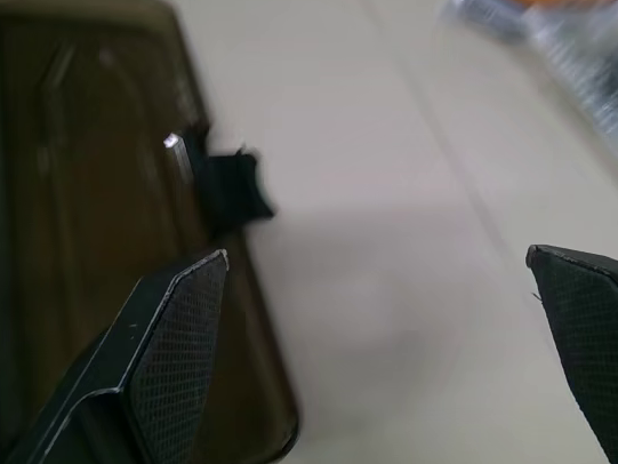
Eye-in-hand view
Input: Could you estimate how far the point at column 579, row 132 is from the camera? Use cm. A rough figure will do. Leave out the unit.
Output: 33
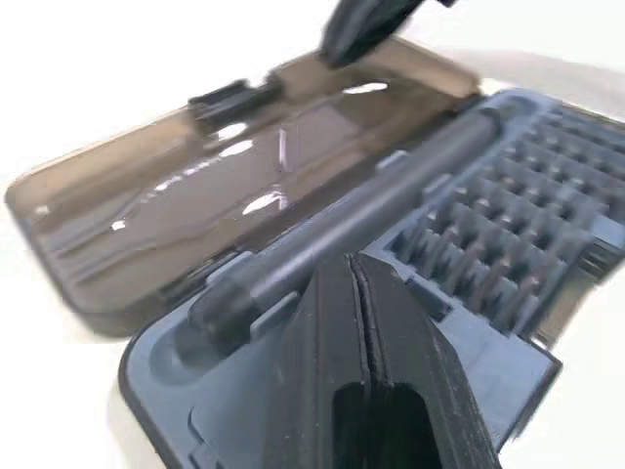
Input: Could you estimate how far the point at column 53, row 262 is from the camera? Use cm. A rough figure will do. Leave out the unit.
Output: 13
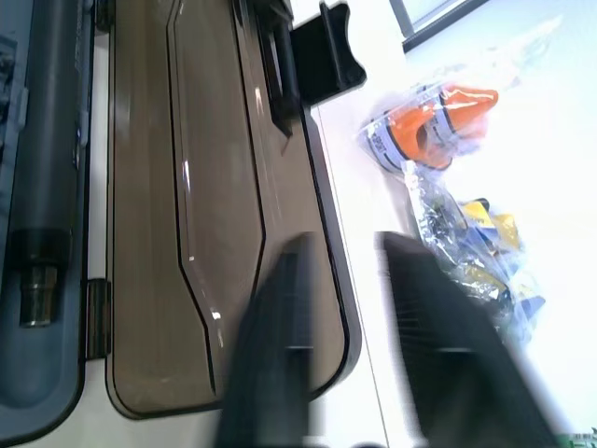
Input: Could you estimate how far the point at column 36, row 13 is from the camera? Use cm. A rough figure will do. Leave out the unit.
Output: 16
